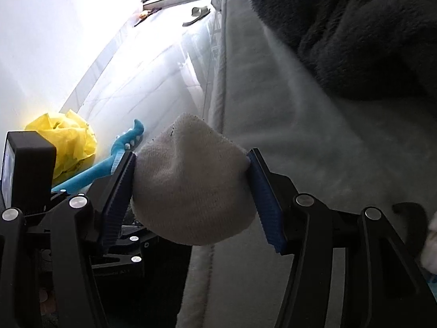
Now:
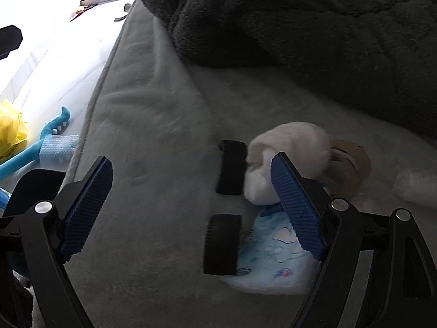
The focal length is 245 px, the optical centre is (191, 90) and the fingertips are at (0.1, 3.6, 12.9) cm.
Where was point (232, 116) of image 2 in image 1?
[394, 166]
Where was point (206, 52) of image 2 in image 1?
[359, 84]
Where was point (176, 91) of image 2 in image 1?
[333, 137]
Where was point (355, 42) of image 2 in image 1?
out of view
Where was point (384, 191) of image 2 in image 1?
out of view
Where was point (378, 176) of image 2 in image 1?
out of view
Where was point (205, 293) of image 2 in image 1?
out of view
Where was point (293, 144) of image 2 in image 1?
out of view
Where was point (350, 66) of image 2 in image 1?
out of view
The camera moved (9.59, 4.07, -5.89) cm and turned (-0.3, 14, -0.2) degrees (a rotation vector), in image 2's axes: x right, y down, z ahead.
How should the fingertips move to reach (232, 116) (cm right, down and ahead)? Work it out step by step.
Same point in image 1: (394, 166)
Lens distortion: too large to triangulate
Estimated depth ≈ 24.8 cm
Right of the camera ≈ 4.3 cm
Down from the camera ≈ 2.7 cm
From the fingertips = (right, down, depth) − fingertips = (4.3, 2.7, 24.8) − (0.1, 3.6, 12.9) = (4.2, -0.9, 11.9) cm
Would the fingertips close on that exact spot? no
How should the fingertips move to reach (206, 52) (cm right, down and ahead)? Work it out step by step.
Same point in image 1: (359, 84)
Lens distortion: too large to triangulate
Estimated depth ≈ 29.8 cm
Right of the camera = (x − centre x) × depth / focal length = (206 − 191) × 29.8 / 245 = 1.8 cm
Down from the camera = (y − centre y) × depth / focal length = (52 − 90) × 29.8 / 245 = -4.6 cm
From the fingertips = (right, down, depth) − fingertips = (1.8, -4.6, 29.8) − (0.1, 3.6, 12.9) = (1.7, -8.2, 16.9) cm
Would the fingertips close on that exact spot? no
